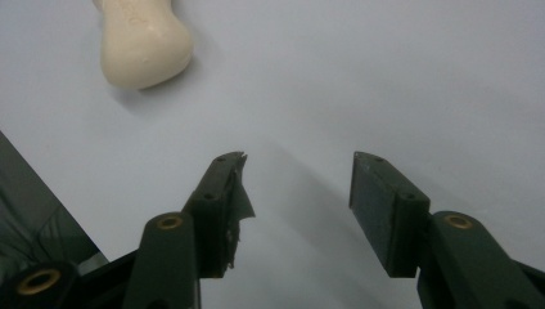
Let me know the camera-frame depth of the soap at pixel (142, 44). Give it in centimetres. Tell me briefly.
14.1 cm or so.

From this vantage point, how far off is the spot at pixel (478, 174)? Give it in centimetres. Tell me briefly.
That's 12.9 cm.

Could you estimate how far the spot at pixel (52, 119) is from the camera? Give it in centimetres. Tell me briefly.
Depth: 16.8 cm.

